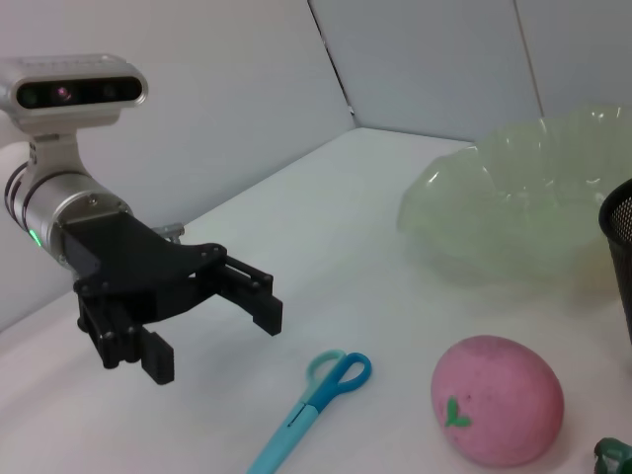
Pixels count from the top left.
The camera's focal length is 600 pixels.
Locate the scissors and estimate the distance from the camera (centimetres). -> (316, 399), 40cm
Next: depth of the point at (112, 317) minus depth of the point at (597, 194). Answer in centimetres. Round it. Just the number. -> -19
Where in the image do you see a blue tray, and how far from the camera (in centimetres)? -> No blue tray in view.
